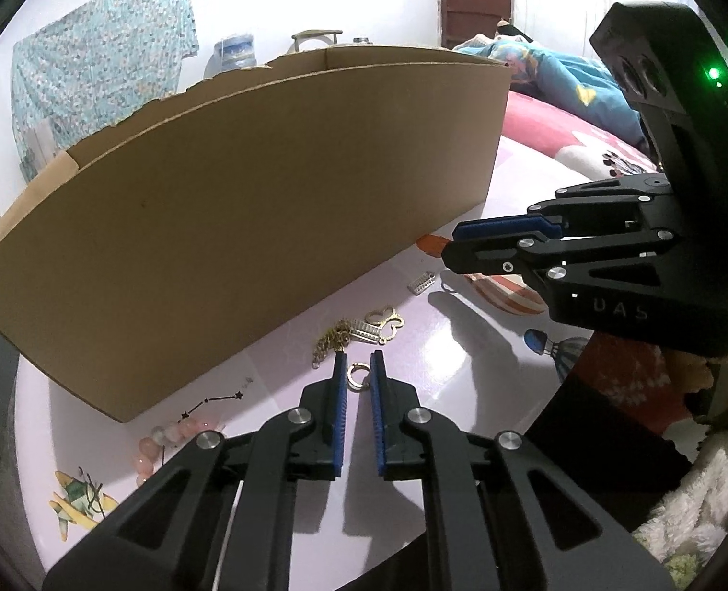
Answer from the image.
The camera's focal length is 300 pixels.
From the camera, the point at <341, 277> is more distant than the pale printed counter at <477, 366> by 2.6 cm.
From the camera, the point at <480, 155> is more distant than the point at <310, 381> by 4.1 cm.
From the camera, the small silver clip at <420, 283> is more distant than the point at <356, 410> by 4.4 cm.
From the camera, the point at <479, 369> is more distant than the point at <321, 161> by 3.1 cm.
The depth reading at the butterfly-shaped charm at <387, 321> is 14.9 cm.
